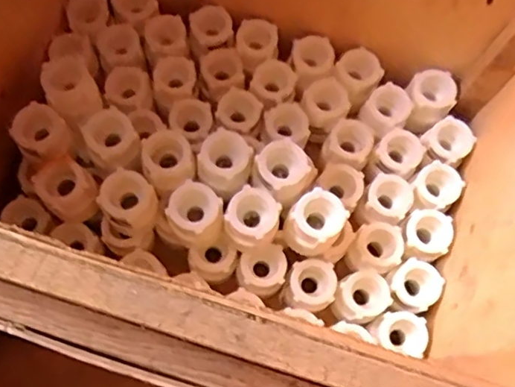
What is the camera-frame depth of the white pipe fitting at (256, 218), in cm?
41.2
